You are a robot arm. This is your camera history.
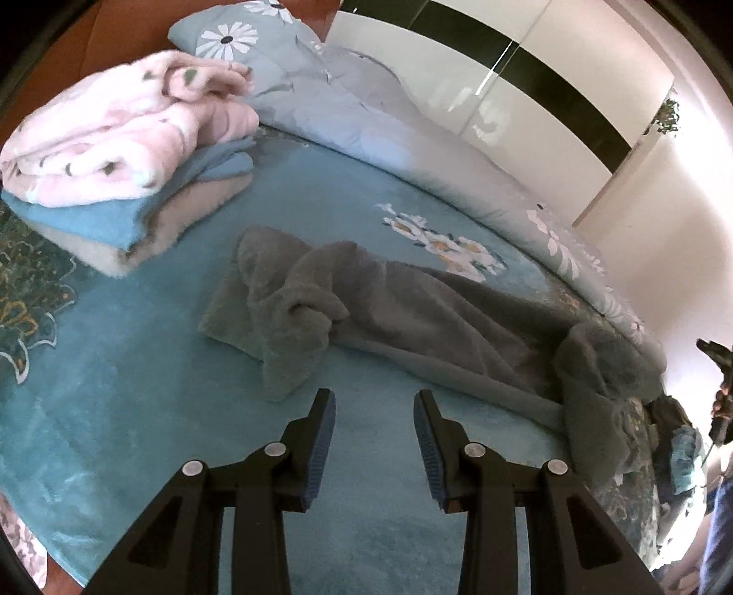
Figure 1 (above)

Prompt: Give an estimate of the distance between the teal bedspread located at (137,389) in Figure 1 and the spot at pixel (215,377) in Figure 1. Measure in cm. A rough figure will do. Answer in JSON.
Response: {"value_cm": 6}

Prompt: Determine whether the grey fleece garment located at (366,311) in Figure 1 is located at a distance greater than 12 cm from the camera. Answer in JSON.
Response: {"value": true}

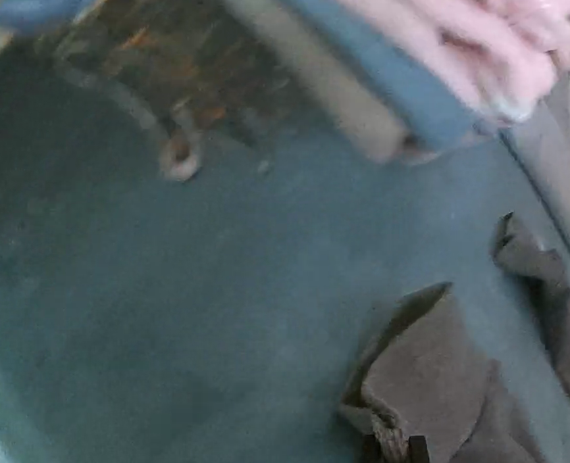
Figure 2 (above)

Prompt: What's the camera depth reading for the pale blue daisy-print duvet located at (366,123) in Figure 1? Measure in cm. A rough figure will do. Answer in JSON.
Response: {"value_cm": 50}

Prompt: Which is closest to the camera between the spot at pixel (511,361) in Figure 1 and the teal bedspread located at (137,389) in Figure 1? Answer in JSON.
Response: {"value": "teal bedspread located at (137,389) in Figure 1"}

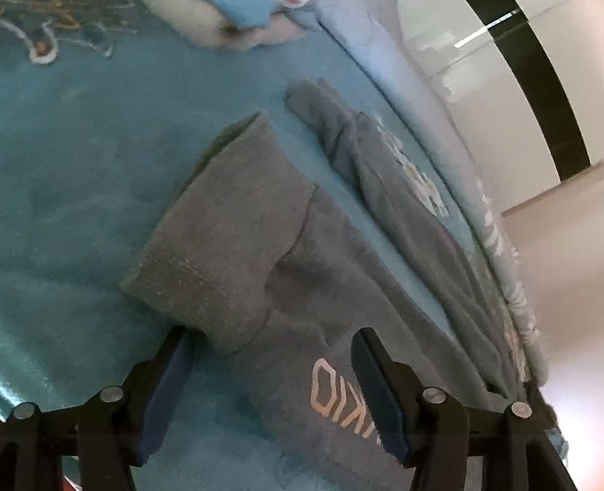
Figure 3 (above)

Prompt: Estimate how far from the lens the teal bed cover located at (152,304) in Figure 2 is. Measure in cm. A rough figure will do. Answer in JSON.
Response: {"value_cm": 12}

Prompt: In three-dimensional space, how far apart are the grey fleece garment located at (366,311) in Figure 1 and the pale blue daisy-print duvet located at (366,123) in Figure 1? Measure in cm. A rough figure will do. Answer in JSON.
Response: {"value_cm": 51}

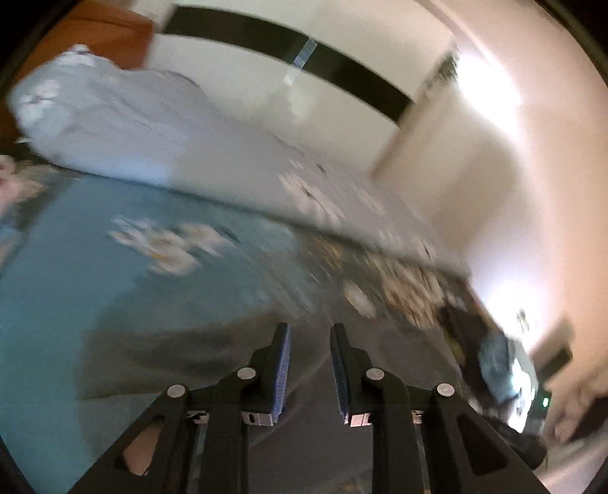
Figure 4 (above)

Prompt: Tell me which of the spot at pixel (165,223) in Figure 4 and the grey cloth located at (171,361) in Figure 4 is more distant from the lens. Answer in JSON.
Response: {"value": "spot at pixel (165,223) in Figure 4"}

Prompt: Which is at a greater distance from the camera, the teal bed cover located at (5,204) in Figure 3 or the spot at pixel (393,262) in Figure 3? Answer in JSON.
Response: {"value": "spot at pixel (393,262) in Figure 3"}

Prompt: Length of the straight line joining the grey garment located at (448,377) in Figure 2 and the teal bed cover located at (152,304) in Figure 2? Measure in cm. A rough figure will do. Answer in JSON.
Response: {"value_cm": 14}

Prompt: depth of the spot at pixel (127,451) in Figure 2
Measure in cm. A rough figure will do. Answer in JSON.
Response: {"value_cm": 9}

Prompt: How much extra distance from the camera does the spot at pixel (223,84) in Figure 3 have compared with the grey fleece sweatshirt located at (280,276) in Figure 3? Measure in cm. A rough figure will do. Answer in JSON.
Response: {"value_cm": 4}

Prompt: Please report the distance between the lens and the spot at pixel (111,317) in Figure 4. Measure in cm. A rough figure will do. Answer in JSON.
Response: {"value_cm": 20}

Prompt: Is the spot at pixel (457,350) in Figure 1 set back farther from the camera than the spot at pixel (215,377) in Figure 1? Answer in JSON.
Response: {"value": true}

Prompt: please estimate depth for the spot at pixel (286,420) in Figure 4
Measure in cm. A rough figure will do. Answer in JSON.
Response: {"value_cm": 22}

